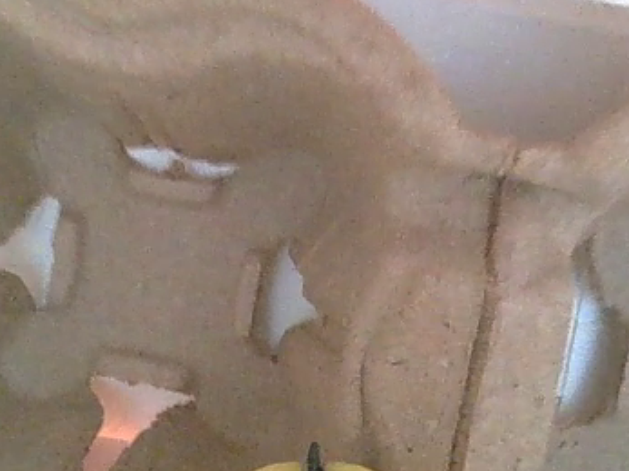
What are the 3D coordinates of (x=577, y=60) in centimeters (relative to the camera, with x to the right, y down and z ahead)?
(5.0, -3.3, 13.3)

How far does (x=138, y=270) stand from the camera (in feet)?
0.446

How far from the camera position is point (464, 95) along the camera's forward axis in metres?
0.135

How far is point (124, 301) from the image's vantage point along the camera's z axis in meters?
0.137

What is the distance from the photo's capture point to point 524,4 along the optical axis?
0.132 m

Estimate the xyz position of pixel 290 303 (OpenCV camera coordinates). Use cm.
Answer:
(-0.5, 1.3, 13.7)

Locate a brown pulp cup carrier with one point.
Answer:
(187,220)

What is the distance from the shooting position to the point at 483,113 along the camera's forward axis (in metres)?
0.135

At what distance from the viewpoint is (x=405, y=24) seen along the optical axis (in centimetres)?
13.4

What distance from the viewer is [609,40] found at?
5.21 inches

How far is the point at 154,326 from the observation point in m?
0.138
